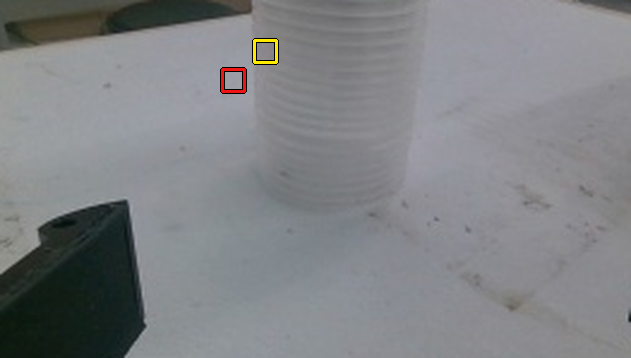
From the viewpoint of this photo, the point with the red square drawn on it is 14 inches away.
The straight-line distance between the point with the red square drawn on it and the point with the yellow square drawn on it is 6 inches.
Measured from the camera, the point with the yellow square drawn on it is 8 inches away.
